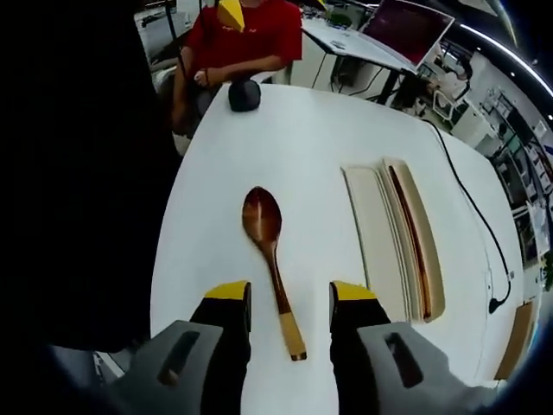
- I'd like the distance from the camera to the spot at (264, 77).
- 595 millimeters
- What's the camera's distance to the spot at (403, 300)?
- 162 millimeters
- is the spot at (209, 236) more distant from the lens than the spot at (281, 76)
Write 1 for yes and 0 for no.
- 0
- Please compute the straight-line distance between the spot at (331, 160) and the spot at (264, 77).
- 572 millimeters
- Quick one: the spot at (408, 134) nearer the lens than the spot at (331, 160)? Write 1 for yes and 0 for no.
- 0
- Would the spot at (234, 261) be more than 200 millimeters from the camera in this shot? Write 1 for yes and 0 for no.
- 0
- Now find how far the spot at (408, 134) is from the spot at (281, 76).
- 2205 millimeters
